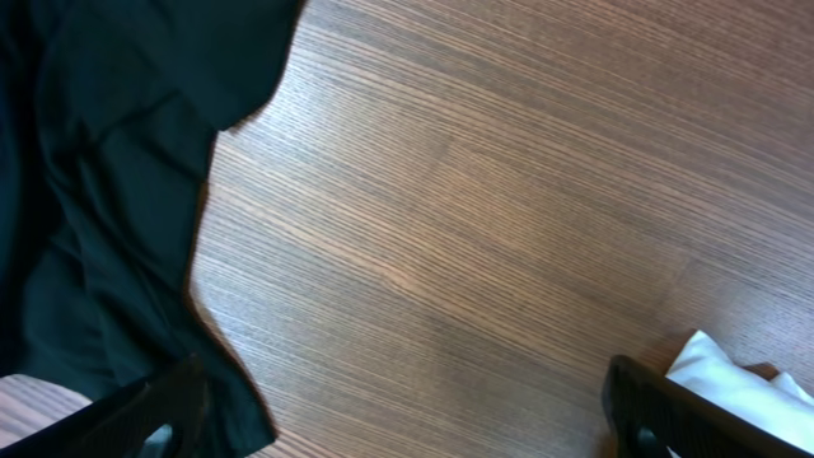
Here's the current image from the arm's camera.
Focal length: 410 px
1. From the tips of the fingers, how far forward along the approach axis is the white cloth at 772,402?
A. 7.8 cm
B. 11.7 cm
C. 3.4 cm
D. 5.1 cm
B.
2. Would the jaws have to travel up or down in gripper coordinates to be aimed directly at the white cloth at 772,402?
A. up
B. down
B.
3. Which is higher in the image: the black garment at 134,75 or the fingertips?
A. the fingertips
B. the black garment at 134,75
B.
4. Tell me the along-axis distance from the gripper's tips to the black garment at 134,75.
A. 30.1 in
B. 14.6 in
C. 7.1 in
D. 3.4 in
C.
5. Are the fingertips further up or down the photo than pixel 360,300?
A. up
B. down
B.
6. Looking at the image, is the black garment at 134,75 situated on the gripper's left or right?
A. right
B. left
B.
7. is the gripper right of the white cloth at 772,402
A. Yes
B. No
B.
